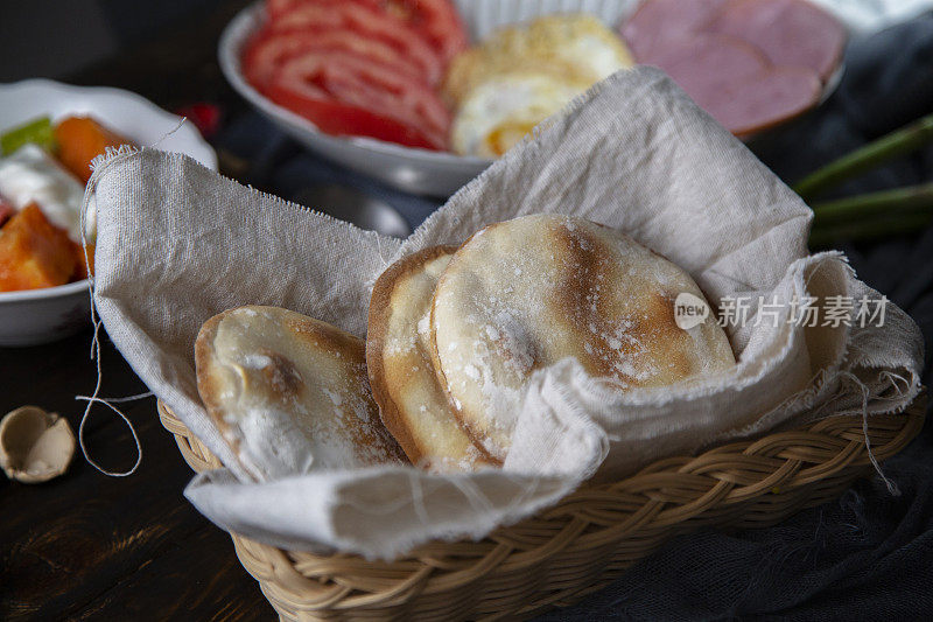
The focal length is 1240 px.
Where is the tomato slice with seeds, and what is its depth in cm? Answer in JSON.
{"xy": [367, 90], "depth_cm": 54.2}
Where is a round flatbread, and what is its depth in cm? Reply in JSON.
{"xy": [559, 318], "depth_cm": 36.5}
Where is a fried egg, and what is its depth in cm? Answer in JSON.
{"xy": [526, 79], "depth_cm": 54.4}
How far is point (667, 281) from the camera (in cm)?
38.7
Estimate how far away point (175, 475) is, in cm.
40.1
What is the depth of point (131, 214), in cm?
37.6
